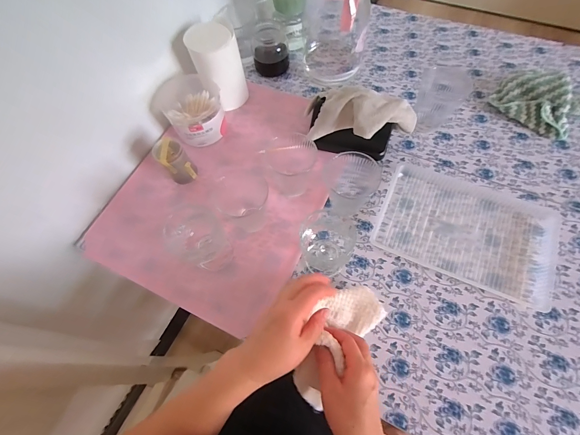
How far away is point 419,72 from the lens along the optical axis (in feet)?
1.944

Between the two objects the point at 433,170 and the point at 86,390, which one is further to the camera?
the point at 433,170

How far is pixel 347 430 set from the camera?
265 millimetres

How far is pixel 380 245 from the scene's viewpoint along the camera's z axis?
1.438 feet

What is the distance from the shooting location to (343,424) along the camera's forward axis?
26.8cm

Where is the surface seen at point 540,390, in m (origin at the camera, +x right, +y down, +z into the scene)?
(0.311, 0.215, 0.353)

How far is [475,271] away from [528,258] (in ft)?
0.279

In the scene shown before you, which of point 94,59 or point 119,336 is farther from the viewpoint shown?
point 119,336

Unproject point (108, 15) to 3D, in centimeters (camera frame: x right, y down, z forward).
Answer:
(-26.7, -29.6, 41.6)

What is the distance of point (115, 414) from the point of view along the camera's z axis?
1.360 feet

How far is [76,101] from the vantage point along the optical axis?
1.331ft

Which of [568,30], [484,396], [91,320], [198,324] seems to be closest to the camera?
[484,396]

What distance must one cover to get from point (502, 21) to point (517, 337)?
1.847 metres

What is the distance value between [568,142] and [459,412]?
0.489 m

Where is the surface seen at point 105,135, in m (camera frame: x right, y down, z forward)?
(-0.313, -0.139, 0.480)

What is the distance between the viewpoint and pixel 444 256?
425mm

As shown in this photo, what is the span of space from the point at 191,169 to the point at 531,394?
0.577m

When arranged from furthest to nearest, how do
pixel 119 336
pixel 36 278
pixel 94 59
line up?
pixel 119 336 > pixel 36 278 > pixel 94 59

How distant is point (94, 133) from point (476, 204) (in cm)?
62.7

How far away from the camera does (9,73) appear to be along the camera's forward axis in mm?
289

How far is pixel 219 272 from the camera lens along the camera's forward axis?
0.424 meters

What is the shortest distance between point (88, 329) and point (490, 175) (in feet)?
2.725

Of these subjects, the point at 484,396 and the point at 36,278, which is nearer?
the point at 484,396
